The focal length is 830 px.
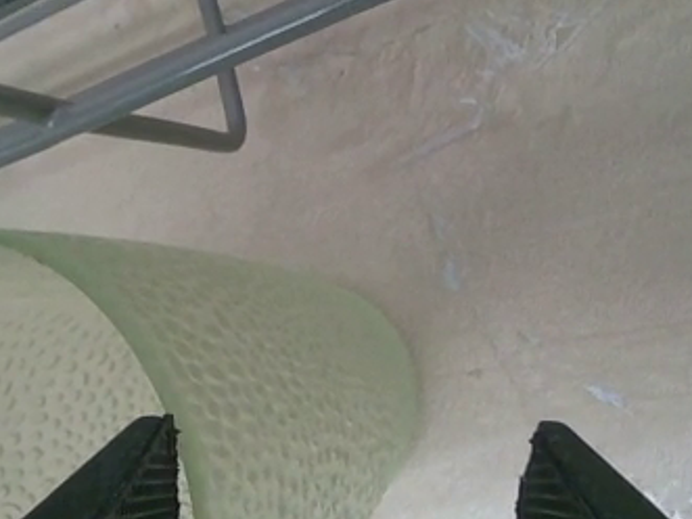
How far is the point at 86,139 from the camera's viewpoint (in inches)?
9.49

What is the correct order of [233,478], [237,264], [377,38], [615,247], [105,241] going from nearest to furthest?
[233,478] < [105,241] < [237,264] < [615,247] < [377,38]

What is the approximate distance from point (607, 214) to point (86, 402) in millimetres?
121

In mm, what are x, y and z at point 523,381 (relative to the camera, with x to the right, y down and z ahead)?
(41, 28, 194)

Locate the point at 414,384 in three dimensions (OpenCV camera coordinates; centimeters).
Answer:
(1.7, 3.0, 20.3)

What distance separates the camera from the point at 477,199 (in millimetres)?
197

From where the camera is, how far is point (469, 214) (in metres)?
0.20

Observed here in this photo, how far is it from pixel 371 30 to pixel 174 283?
111 millimetres

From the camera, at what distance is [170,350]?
0.10 meters

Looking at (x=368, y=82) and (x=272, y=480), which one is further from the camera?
(x=368, y=82)

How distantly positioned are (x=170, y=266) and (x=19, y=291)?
1.52 inches

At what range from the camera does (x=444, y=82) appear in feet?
0.65

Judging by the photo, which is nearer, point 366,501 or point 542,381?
point 366,501

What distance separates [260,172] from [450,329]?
0.07 meters

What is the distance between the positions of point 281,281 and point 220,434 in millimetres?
58

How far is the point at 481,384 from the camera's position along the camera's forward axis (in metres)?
0.20

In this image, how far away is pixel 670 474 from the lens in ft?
0.60

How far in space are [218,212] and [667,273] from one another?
0.377 feet

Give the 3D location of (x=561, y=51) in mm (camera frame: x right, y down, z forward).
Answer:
(50, -49, 189)

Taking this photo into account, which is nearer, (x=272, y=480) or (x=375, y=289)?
(x=272, y=480)

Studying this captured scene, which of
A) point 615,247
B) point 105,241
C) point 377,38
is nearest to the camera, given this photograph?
point 105,241

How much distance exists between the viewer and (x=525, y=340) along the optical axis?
7.60 inches

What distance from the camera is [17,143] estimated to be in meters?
0.13
